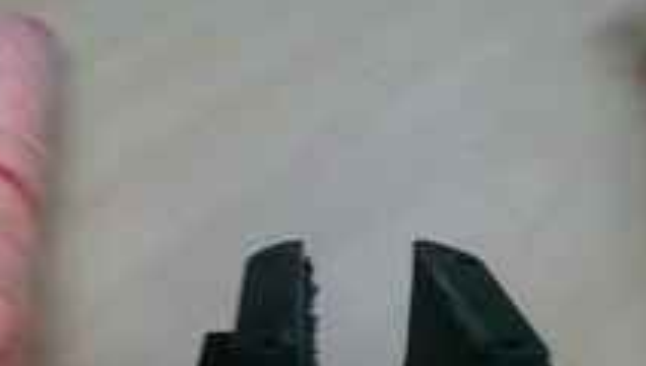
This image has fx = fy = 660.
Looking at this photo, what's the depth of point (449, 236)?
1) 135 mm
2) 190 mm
2
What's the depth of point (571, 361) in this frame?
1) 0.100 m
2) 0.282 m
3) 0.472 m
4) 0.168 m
4
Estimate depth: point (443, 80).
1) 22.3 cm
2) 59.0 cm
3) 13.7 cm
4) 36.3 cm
1
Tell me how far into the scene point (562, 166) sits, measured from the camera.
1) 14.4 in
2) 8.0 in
2
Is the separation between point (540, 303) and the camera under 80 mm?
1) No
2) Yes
1
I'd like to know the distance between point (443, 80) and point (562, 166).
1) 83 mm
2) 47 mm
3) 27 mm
2
